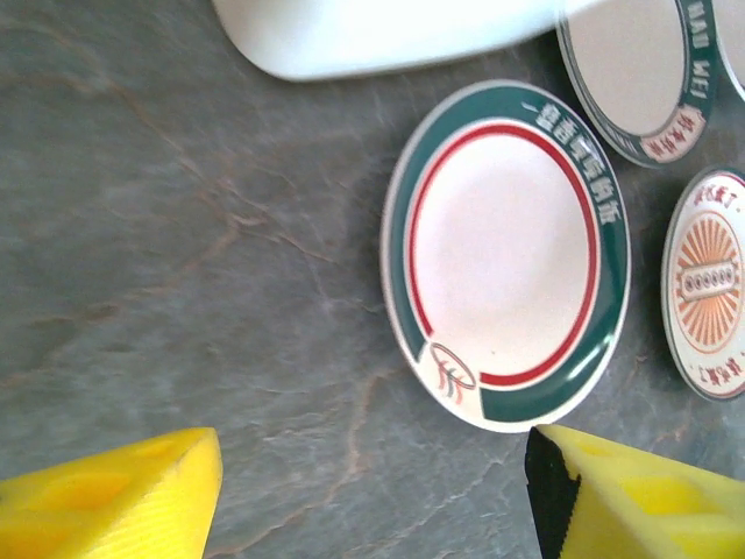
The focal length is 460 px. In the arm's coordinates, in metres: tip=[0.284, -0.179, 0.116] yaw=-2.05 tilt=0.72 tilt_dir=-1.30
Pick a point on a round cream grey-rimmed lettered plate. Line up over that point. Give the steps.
Round cream grey-rimmed lettered plate: pixel (634, 70)
Going straight down, the gripper lands at: (235, 373)
Error right in the image: about 0.271 m
Error up in the image: about 0.178 m
Image right, in the arm's axes = (cos(yaw), sin(yaw)) = (cos(-2.05), sin(-2.05)) = (-0.461, -0.887)
Image up, in the arm's axes = (-sin(yaw), cos(yaw)) = (0.887, -0.461)
Move = error right * image right + error up * image up = 0.271 * (-0.461, -0.887) + 0.178 * (0.887, -0.461) = (0.033, -0.322) m
Target = tip + move = (0.284, -0.179) + (0.033, -0.322) = (0.317, -0.501) m
Distance to move = sqrt(0.033^2 + (-0.322)^2) = 0.324 m
Lined up to begin with (within 0.02 m)? 0.324 >= 0.02, so no
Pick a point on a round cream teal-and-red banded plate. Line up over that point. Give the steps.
Round cream teal-and-red banded plate: pixel (506, 250)
Going straight down, the gripper lands at: (235, 373)
Error right in the image: about 0.146 m
Error up in the image: about 0.051 m
Image right, in the arm's axes = (cos(yaw), sin(yaw)) = (cos(-2.05), sin(-2.05)) = (-0.461, -0.887)
Image up, in the arm's axes = (-sin(yaw), cos(yaw)) = (0.887, -0.461)
Move = error right * image right + error up * image up = 0.146 * (-0.461, -0.887) + 0.051 * (0.887, -0.461) = (-0.022, -0.153) m
Target = tip + move = (0.284, -0.179) + (-0.022, -0.153) = (0.262, -0.332) m
Distance to move = sqrt((-0.022)^2 + (-0.153)^2) = 0.155 m
Lined up to begin with (within 0.02 m)? 0.155 >= 0.02, so no
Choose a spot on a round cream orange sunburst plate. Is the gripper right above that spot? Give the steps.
Round cream orange sunburst plate: pixel (708, 285)
Going straight down, the gripper lands at: (235, 373)
Error right in the image: about 0.367 m
Error up in the image: about 0.029 m
Image right, in the arm's axes = (cos(yaw), sin(yaw)) = (cos(-2.05), sin(-2.05)) = (-0.461, -0.887)
Image up, in the arm's axes = (-sin(yaw), cos(yaw)) = (0.887, -0.461)
Move = error right * image right + error up * image up = 0.367 * (-0.461, -0.887) + 0.029 * (0.887, -0.461) = (-0.143, -0.339) m
Target = tip + move = (0.284, -0.179) + (-0.143, -0.339) = (0.141, -0.518) m
Distance to move = sqrt((-0.143)^2 + (-0.339)^2) = 0.368 m
Lined up (within 0.02 m)? 0.368 >= 0.02, so no
